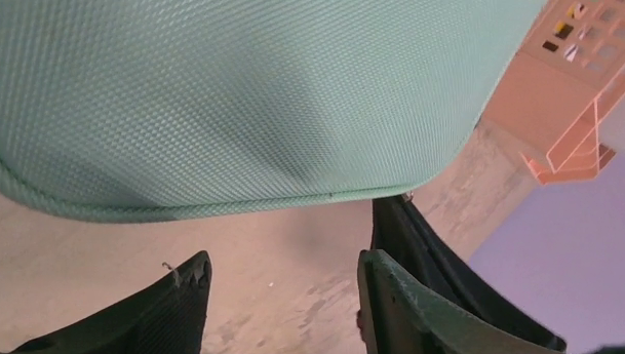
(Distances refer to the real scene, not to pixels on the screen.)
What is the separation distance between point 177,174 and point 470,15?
129mm

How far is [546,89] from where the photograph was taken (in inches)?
15.67

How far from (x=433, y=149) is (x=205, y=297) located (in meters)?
0.136

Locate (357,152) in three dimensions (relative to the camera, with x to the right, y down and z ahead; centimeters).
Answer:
(1.8, -1.0, 17.8)

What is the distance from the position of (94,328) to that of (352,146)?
0.376 feet

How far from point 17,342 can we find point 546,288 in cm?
82.8

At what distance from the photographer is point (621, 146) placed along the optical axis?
47.6 centimetres

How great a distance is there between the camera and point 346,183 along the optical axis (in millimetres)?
184

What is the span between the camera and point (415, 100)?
0.606ft

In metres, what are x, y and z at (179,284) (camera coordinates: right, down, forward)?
(-0.033, 0.026, 0.108)

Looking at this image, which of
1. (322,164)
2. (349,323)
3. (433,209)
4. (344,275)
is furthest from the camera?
(349,323)

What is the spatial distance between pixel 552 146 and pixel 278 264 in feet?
0.866

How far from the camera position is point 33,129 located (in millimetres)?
105

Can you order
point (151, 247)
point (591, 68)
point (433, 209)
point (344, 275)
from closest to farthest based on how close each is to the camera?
point (151, 247) → point (591, 68) → point (344, 275) → point (433, 209)

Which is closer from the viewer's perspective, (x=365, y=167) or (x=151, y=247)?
(x=365, y=167)

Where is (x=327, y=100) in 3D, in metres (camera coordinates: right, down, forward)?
(0.005, -0.026, 0.151)

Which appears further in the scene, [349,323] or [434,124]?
[349,323]

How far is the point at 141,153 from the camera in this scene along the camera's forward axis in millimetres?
123

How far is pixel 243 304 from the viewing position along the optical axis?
1.297 feet

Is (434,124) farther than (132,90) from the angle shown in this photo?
Yes

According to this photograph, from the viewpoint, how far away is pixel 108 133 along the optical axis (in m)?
0.115

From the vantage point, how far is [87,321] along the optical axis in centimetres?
8.4

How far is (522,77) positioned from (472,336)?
1.295ft
